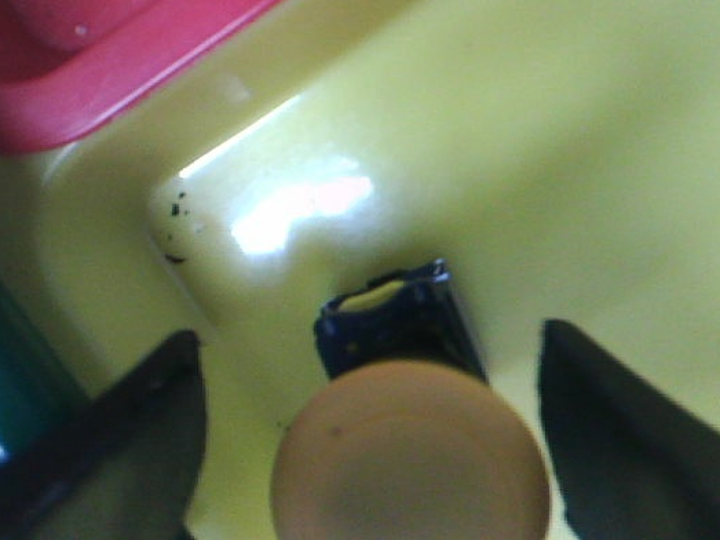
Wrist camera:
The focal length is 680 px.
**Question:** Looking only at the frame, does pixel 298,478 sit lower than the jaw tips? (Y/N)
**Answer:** Y.

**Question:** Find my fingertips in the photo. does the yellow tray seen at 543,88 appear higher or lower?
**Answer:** The yellow tray seen at 543,88 is higher in the photo.

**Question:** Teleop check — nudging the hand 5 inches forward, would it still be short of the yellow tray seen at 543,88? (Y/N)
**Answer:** N

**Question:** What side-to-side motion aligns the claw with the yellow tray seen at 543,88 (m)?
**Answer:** It's 0.039 metres right.

